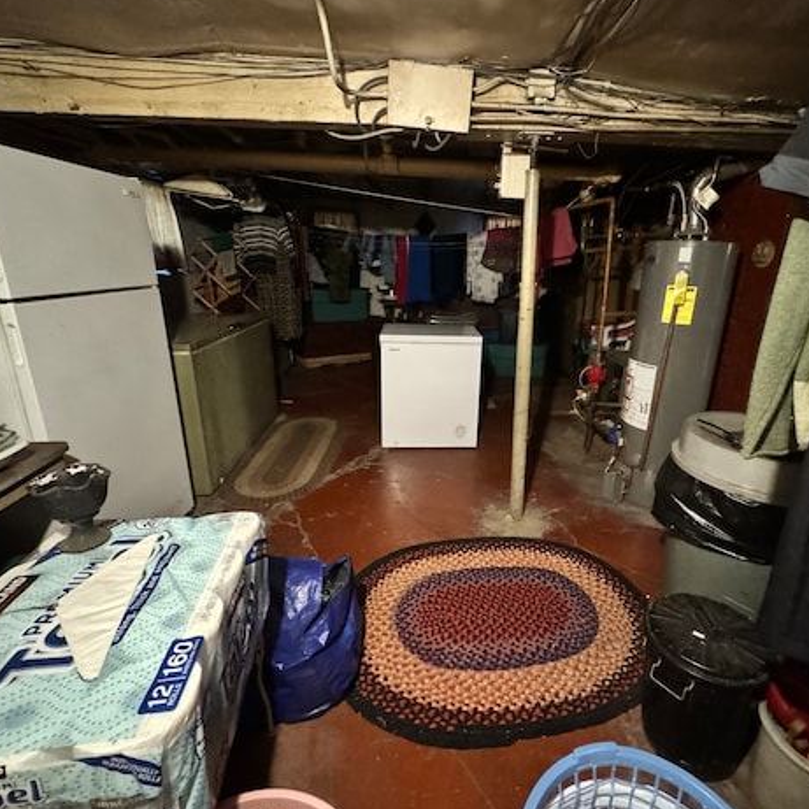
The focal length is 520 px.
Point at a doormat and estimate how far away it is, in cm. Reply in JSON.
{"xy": [495, 643], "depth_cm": 197.5}
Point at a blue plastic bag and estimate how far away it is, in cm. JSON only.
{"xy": [311, 636], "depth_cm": 165.2}
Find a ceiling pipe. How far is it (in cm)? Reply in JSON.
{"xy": [341, 164], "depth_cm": 308.3}
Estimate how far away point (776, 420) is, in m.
1.265
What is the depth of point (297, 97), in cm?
211.6
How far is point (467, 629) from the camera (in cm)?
203.5
